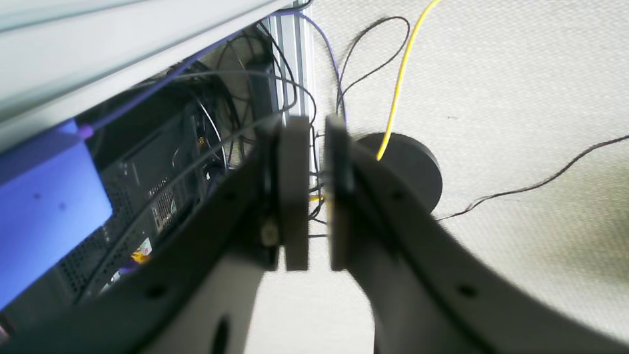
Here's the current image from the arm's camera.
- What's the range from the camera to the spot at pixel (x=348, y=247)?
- 10.0 centimeters
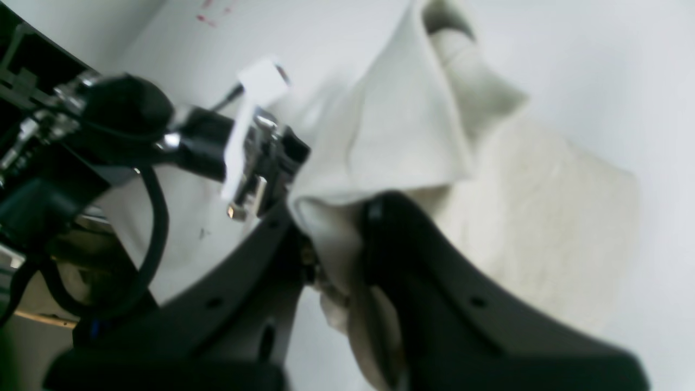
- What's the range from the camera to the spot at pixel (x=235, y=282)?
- 6.4 centimeters
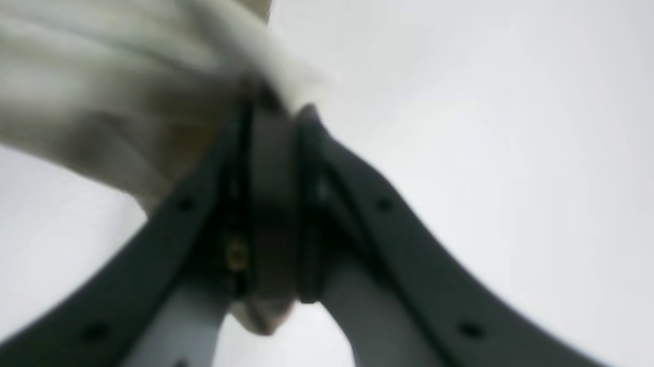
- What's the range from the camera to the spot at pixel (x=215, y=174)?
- 9.4 centimeters
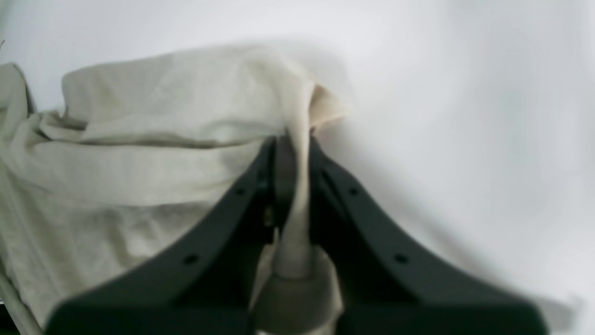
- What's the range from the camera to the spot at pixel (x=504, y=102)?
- 9.8 centimeters
